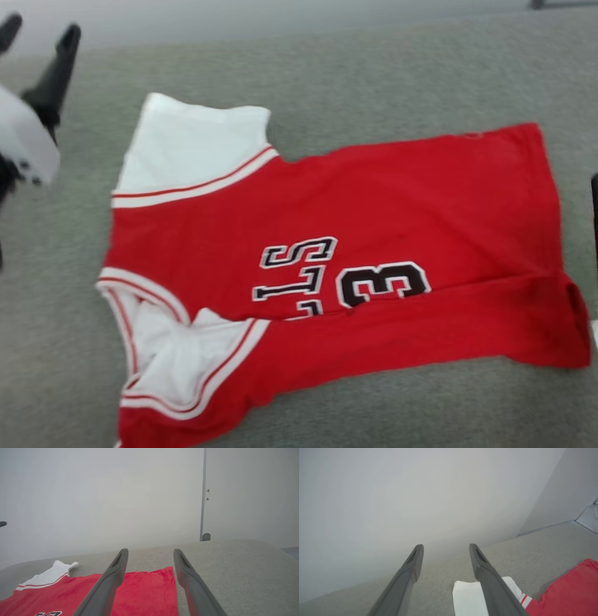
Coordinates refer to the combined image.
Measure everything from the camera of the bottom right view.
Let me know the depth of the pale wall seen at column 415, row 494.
Roughly 33.4 centimeters.

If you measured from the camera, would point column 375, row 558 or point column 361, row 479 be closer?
It looks like point column 361, row 479 is nearer.

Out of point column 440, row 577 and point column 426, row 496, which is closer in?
Point column 440, row 577 is the nearer one.

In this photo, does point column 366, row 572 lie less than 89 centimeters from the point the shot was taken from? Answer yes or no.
Yes

